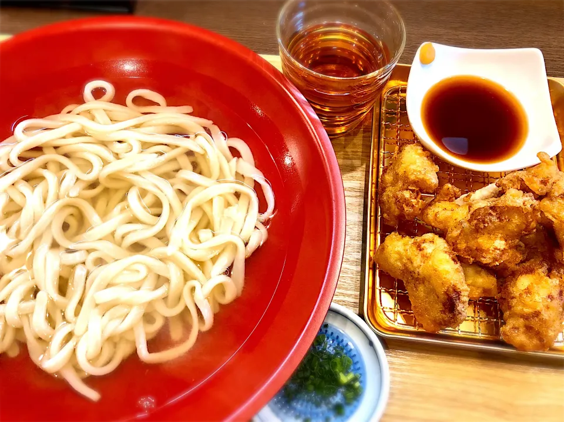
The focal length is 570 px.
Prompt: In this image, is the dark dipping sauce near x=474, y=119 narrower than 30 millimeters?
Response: no

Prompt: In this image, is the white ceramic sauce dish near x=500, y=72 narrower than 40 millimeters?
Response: no

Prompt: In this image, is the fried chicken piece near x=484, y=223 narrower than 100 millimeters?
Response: yes

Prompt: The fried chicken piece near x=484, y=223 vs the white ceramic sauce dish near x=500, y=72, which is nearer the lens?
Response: fried chicken piece

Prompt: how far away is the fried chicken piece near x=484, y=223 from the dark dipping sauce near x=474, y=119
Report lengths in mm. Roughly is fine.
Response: 86

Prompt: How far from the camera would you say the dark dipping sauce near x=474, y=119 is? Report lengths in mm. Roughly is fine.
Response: 360

